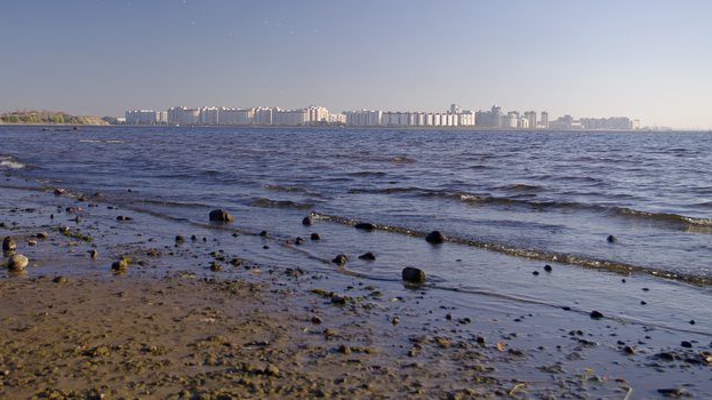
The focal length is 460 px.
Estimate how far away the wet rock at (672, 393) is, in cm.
410.5
